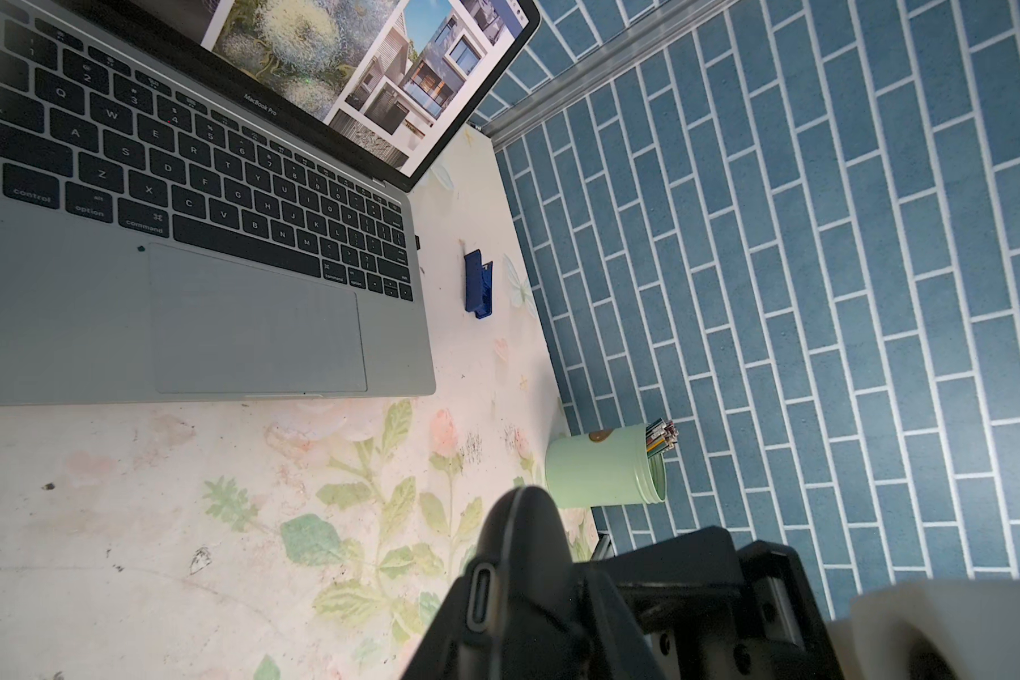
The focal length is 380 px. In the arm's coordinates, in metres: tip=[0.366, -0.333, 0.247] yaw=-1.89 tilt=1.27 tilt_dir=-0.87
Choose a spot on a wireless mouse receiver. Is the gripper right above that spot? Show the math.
Wireless mouse receiver: at (416, 242)
Where the gripper would land: (155, 582)
Gap right in the image ≈ 0.115 m
Gap up in the image ≈ 0.314 m
Image right, in the arm's axes = (cos(yaw), sin(yaw)) = (cos(-1.89), sin(-1.89)) = (-0.314, -0.949)
Image up, in the arm's axes = (-sin(yaw), cos(yaw)) = (0.949, -0.314)
Move = gap right * image right + gap up * image up = 0.115 * (-0.314, -0.949) + 0.314 * (0.949, -0.314) = (0.262, -0.208) m
Target = tip + move = (0.366, -0.333) + (0.262, -0.208) = (0.628, -0.541) m
Distance to move = sqrt(0.262^2 + (-0.208)^2) = 0.335 m
Lined up (within 0.02 m)? 0.335 >= 0.02, so no
